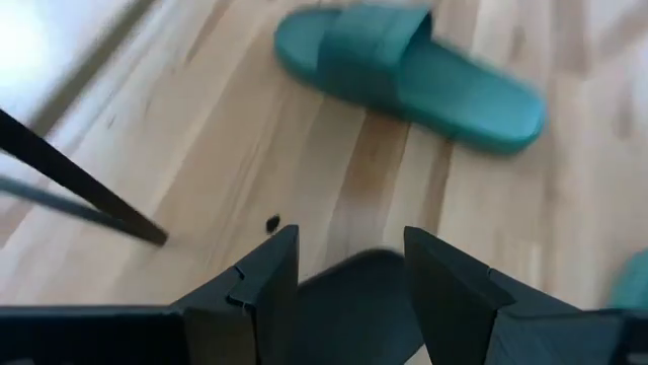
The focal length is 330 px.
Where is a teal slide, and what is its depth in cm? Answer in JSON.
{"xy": [358, 50], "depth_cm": 28.6}
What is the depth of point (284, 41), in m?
0.31
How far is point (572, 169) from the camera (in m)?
0.32
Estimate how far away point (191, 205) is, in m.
0.27
